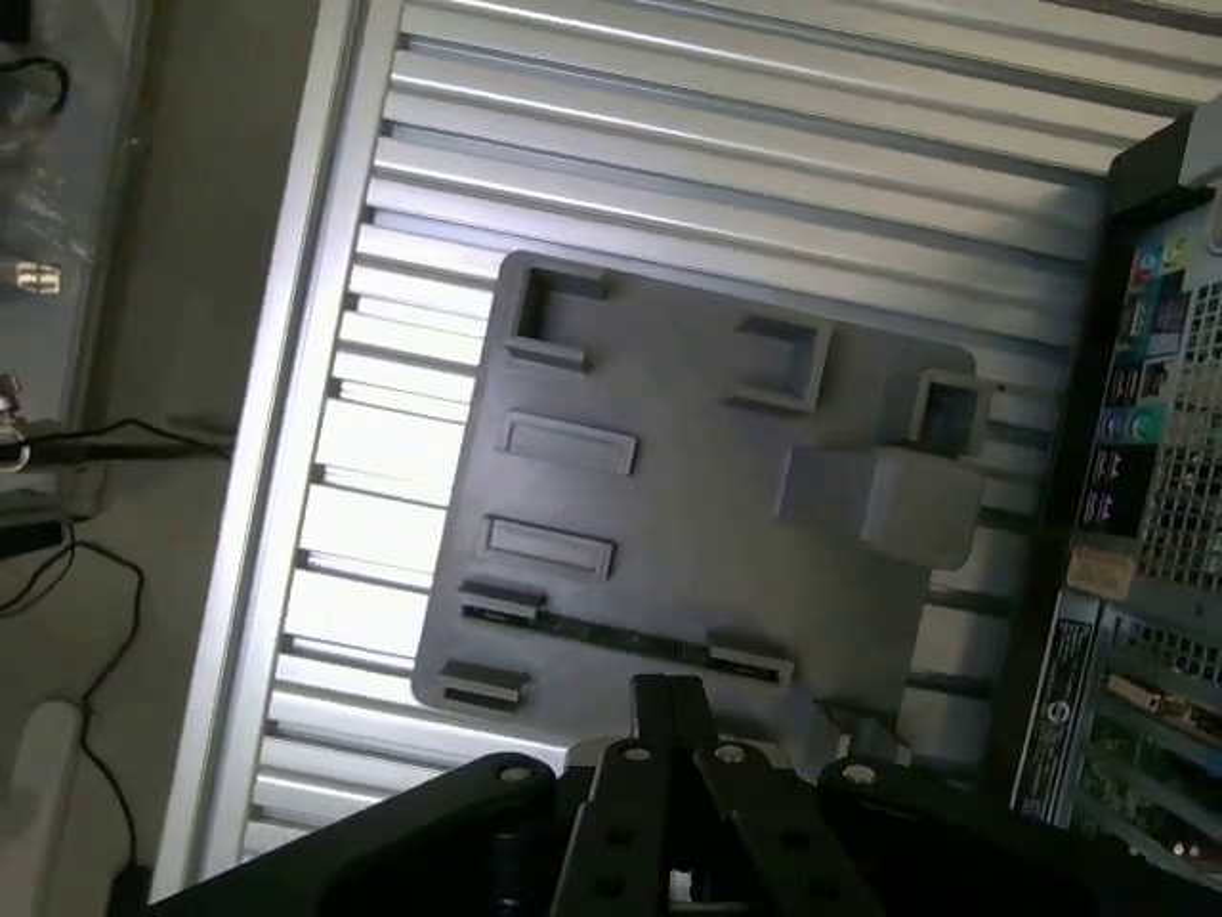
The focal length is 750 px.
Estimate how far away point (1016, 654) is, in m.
0.330
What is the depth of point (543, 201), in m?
0.342
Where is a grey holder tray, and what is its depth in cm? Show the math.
Position in the image: (711, 486)
Edges: (457, 478), (926, 579)
Span in the image = sqrt((926 - 457)^2 + (579 - 478)^2) = 480 px
Real span ≈ 21.5 cm
Distance = focal length * real span / span in the image = 750 * 21.5 / 480 = 33.6 cm
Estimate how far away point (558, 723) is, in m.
0.335
